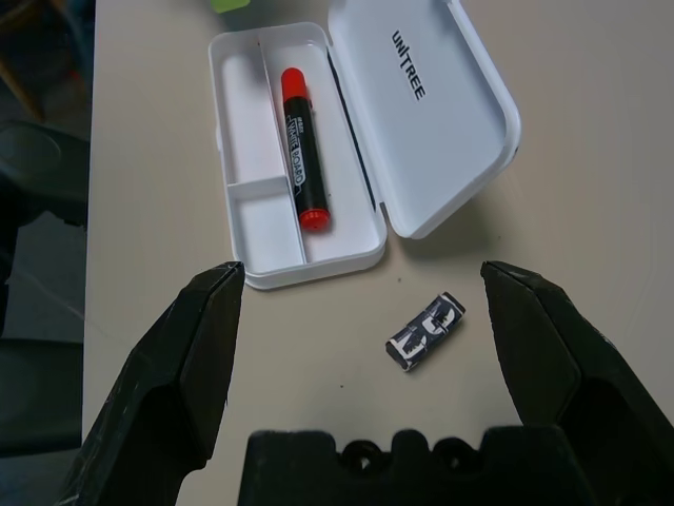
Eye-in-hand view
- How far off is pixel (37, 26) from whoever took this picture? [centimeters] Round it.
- 134 centimeters.
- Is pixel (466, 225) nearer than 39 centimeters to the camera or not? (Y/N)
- Y.
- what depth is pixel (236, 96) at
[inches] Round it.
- 11 inches.
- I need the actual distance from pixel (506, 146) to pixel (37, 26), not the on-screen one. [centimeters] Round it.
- 171 centimeters.
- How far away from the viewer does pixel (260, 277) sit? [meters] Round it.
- 0.22 meters.
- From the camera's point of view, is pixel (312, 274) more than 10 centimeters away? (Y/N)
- Y.
